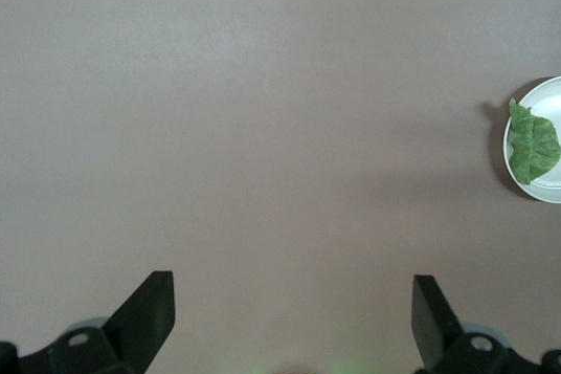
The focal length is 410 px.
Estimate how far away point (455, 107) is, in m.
0.626
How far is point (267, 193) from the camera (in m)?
0.654
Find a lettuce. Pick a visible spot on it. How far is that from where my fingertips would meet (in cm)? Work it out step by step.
Where the fingertips would meet: at (293, 295), depth ≈ 16.4 cm
Lettuce: at (533, 146), depth ≈ 61.8 cm
Forward = object depth − fingertip depth = 61.8 − 16.4 = 45.4 cm
Right of the fingertips ≈ 33.8 cm
Down from the fingertips ≈ -5.6 cm
Total distance = √(forward² + right² + down²) = √(45.4² + 33.8² + (-5.6)²) = 56.9 cm
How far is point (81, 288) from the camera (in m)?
0.685
